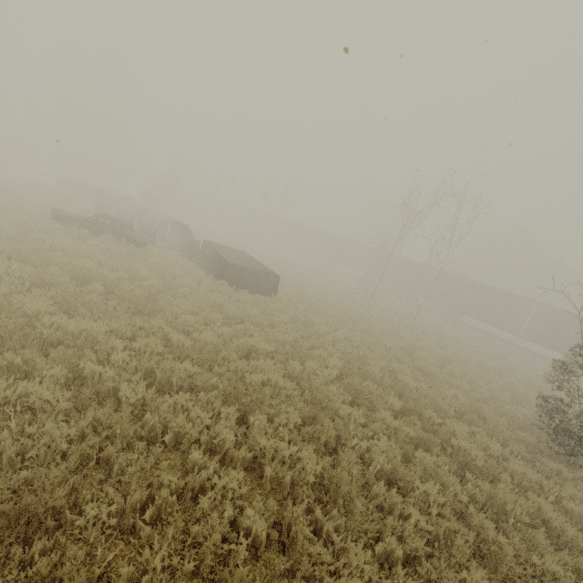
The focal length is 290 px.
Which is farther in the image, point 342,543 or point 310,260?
point 310,260

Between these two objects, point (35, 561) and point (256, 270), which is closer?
point (35, 561)

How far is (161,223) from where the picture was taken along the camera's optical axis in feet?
57.9

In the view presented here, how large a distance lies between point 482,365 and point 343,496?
48.2ft

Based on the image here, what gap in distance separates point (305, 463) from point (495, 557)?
125 inches

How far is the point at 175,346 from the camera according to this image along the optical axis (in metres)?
7.04

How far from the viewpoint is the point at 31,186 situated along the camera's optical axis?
20.9m

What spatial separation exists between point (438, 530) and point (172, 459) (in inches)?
168

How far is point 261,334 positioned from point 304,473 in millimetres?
5662

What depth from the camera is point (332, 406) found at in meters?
6.71

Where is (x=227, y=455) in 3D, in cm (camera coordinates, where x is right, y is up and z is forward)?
(-103, -263, 466)

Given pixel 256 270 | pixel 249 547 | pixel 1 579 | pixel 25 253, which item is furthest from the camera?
pixel 256 270

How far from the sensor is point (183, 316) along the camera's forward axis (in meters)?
8.85

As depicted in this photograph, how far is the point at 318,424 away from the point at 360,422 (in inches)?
57.3

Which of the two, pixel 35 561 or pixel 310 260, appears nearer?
pixel 35 561

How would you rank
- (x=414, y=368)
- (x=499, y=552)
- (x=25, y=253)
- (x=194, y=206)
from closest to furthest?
(x=499, y=552) → (x=25, y=253) → (x=414, y=368) → (x=194, y=206)

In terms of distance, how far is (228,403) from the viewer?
610 cm

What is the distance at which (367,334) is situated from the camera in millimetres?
14367

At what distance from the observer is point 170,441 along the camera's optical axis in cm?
459

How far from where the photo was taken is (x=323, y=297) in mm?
18891

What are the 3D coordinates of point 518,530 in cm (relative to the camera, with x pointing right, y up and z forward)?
(422, -444, 541)
